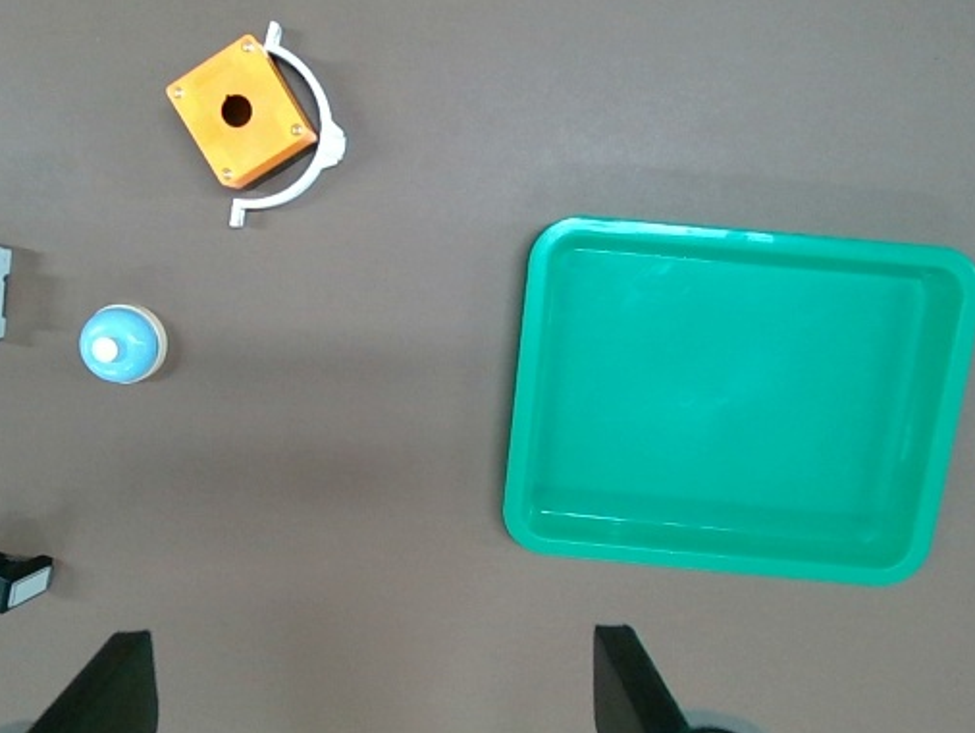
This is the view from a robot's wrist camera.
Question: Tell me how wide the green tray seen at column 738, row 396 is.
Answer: 32.5 centimeters

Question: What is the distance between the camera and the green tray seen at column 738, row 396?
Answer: 58.5 centimeters

